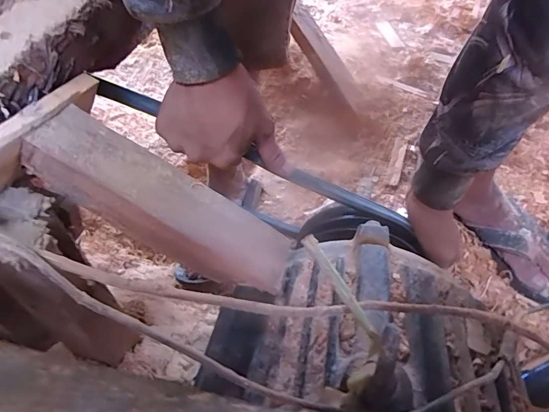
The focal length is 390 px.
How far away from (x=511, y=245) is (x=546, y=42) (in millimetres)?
331

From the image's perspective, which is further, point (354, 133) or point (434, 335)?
point (354, 133)

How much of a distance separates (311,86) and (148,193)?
61.6cm

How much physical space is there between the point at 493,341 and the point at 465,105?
0.198 m

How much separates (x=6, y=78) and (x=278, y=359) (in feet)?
0.800

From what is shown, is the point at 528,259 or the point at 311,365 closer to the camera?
the point at 311,365

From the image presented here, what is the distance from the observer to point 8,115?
0.794 feet

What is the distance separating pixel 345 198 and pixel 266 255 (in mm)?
151

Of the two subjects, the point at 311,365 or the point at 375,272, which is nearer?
the point at 311,365

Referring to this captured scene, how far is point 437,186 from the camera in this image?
1.293ft

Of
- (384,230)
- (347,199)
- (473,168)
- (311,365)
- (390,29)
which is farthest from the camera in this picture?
(390,29)

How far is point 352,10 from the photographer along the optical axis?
115.7 cm

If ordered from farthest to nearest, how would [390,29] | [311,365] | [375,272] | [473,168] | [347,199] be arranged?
[390,29]
[347,199]
[473,168]
[375,272]
[311,365]

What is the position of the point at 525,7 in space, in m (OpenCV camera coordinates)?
(0.179, -0.141, 0.277)

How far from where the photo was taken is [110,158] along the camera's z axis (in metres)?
0.272

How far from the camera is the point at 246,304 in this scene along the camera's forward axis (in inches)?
8.35

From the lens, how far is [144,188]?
10.95 inches

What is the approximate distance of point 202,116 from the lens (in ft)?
1.097

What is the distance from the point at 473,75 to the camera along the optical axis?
12.92 inches

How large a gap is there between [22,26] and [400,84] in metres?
0.735

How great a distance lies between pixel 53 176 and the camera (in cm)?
25.9

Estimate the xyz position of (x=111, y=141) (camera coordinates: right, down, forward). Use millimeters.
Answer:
(-117, -46, 278)

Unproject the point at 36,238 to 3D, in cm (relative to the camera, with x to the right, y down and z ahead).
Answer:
(-14.4, 2.0, 23.5)
